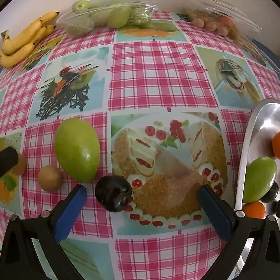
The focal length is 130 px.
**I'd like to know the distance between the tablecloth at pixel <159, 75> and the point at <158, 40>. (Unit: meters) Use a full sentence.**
distance from the tablecloth at pixel <159, 75> to the point at <158, 40> is roughly 0.084 meters

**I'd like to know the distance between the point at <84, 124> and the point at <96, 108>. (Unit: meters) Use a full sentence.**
distance from the point at <84, 124> to the point at <96, 108> is roughly 0.041 meters

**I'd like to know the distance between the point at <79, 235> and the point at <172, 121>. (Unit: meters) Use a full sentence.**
distance from the point at <79, 235> to the point at <172, 121> is roughly 0.146 meters

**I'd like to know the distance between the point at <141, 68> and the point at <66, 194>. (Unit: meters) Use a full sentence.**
distance from the point at <141, 68> to the point at <66, 194> is roughly 0.163 meters

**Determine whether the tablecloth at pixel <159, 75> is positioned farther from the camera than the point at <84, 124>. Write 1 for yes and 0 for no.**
1

